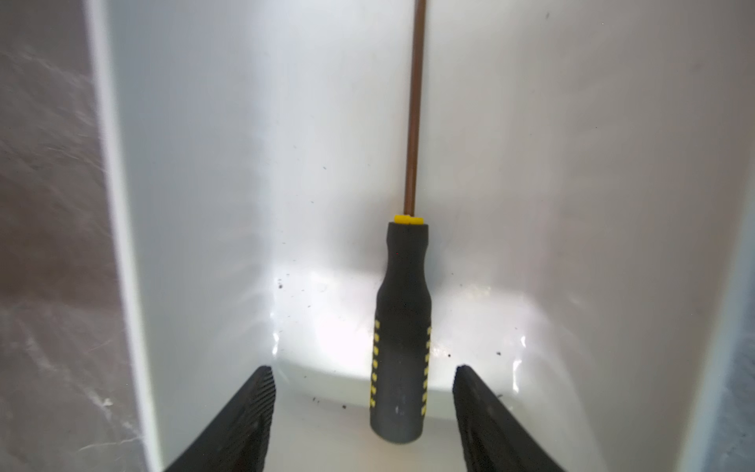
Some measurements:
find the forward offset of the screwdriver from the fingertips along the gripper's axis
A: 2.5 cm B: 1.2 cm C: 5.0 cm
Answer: A: 2.5 cm
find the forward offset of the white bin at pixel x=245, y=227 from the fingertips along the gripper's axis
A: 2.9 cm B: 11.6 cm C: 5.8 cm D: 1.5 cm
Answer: C: 5.8 cm
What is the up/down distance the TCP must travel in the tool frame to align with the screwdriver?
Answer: 0.8 cm up
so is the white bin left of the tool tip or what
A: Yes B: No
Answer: A: Yes
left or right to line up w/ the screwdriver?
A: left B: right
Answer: B: right
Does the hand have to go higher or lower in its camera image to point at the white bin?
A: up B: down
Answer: A: up
